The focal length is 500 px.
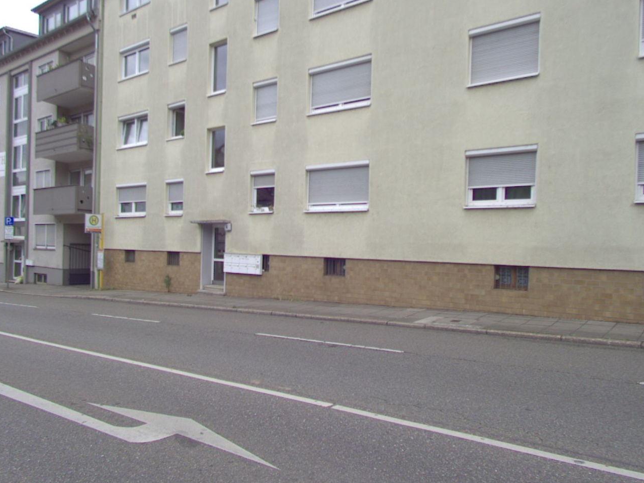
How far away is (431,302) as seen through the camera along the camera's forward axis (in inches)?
520

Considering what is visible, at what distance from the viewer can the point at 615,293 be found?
11.0 m

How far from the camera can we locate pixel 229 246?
56.9ft

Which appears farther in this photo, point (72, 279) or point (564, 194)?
point (72, 279)

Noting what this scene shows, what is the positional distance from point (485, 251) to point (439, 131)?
314cm

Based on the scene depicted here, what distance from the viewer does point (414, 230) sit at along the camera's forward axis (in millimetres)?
13453

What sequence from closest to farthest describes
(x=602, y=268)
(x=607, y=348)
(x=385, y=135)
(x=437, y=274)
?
(x=607, y=348)
(x=602, y=268)
(x=437, y=274)
(x=385, y=135)

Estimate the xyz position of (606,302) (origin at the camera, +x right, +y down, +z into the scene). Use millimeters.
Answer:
(5913, 1238, 11045)

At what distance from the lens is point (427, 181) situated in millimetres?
13276

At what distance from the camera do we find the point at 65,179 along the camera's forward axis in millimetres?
25137

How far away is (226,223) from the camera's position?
17147mm

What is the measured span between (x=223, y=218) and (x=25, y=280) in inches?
614

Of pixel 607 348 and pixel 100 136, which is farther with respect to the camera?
pixel 100 136

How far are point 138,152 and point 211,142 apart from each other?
13.6 feet

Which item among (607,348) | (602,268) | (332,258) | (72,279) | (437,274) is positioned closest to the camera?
(607,348)

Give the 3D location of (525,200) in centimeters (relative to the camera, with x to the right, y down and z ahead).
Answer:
(468, -92, 1211)

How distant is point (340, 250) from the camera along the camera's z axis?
14718mm

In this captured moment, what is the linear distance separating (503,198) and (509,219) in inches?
23.0

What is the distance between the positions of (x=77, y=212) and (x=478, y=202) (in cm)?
1740

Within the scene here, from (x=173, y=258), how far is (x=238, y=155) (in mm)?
5169

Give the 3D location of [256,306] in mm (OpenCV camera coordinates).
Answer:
(-1974, 1898, 15048)

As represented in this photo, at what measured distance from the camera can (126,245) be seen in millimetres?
20760
